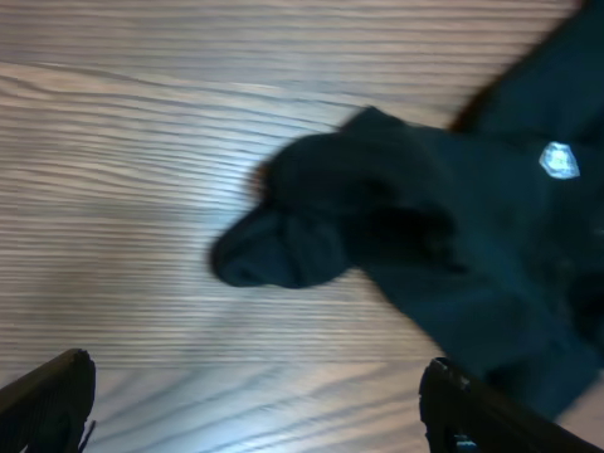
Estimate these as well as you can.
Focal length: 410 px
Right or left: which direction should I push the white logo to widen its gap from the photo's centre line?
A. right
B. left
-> A. right
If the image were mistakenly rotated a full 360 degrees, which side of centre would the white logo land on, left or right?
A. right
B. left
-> A. right
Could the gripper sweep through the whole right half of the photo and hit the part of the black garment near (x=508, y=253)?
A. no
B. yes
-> B. yes
